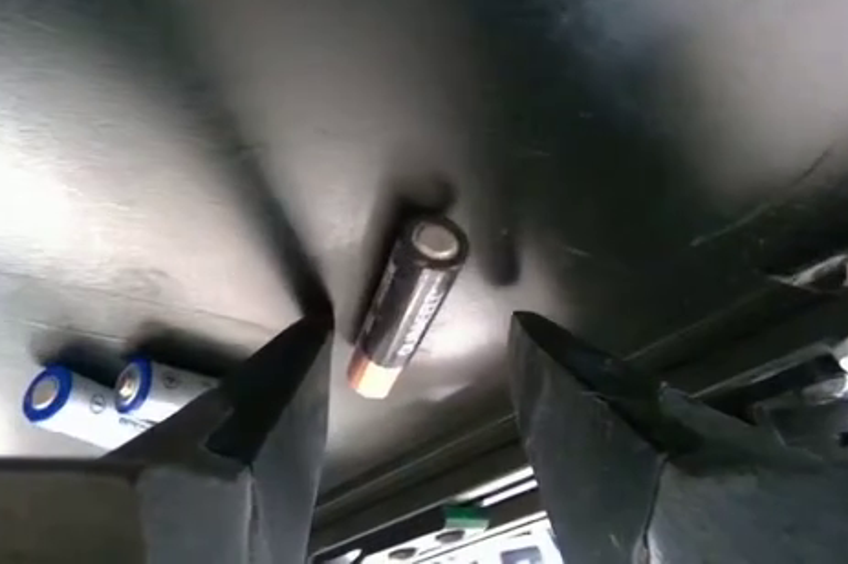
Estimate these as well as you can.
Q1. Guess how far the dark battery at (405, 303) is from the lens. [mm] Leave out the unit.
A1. 91

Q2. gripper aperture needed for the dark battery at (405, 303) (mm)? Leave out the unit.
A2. 11

